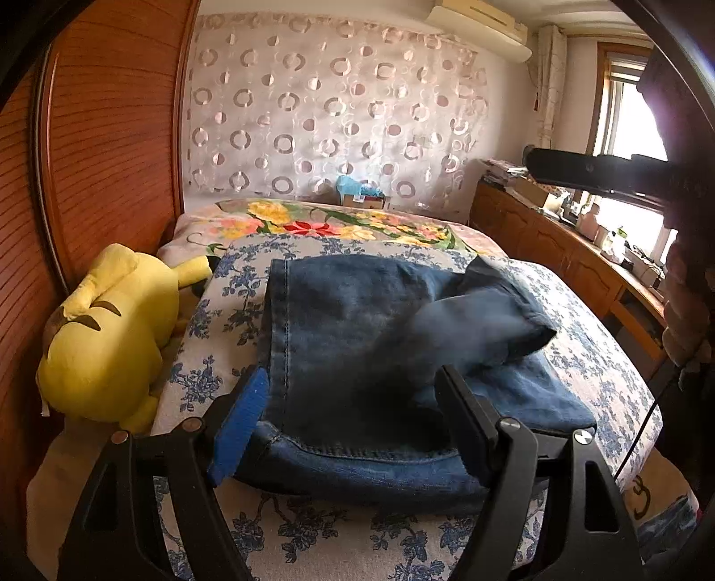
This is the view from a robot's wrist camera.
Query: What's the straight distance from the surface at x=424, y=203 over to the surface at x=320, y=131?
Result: 0.95 m
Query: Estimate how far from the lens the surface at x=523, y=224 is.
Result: 1.54 m
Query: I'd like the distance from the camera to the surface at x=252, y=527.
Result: 0.12 m
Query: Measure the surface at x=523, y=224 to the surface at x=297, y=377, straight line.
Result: 1.89 m
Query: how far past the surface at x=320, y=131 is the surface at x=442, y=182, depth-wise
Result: 0.29 m
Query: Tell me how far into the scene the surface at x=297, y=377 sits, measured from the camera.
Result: 0.20 m
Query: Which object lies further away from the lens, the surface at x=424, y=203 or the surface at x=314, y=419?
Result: the surface at x=424, y=203
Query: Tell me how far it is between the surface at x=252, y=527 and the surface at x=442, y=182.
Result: 2.22 m
